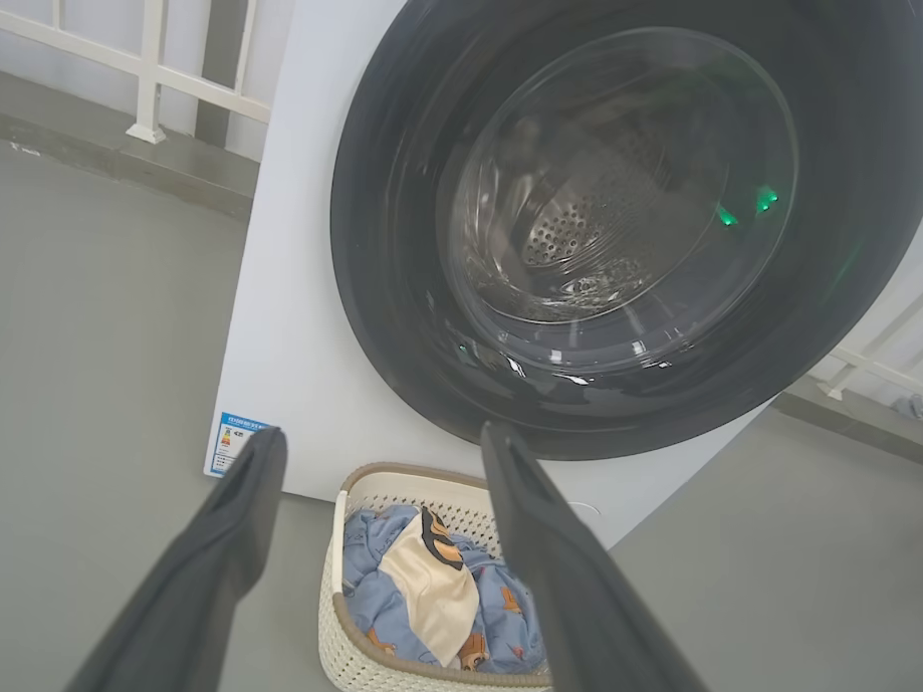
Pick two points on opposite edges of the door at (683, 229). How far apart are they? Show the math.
Real size ≈ 45.7 cm
Edge pixels: (330, 229), (916, 229)
Size in pixels = 916 − 330 = 586 px
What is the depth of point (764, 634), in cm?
75.5
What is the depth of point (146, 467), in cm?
60.9
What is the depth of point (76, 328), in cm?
73.8
